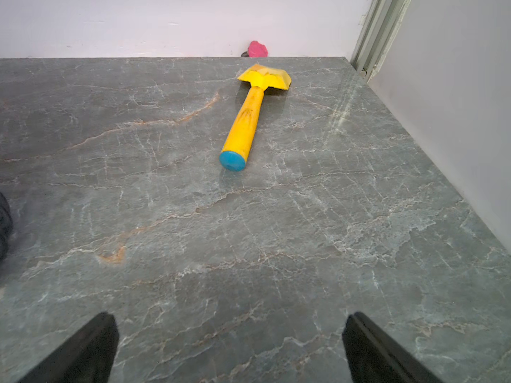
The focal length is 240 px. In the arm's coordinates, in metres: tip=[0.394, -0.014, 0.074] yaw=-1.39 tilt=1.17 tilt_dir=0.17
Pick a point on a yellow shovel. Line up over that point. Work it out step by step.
Yellow shovel: at (249, 119)
Going straight down, the gripper lands at: (225, 355)
Gap right in the picture ≈ 0.021 m
Gap up in the picture ≈ 0.185 m
Picture right, in the arm's axes = (cos(yaw), sin(yaw)) = (cos(-1.39), sin(-1.39)) = (0.180, -0.984)
Picture up, in the arm's axes = (-sin(yaw), cos(yaw)) = (0.984, 0.180)
Move = gap right × picture right + gap up × picture up = 0.021 × (0.180, -0.984) + 0.185 × (0.984, 0.180) = (0.186, 0.013) m
Target = tip + move = (0.394, -0.014) + (0.186, 0.013) = (0.580, -0.001) m
Distance to move = √(0.186² + 0.013²) = 0.186 m
Already lined up (within 0.02 m)? 0.186 ≥ 0.02, so no
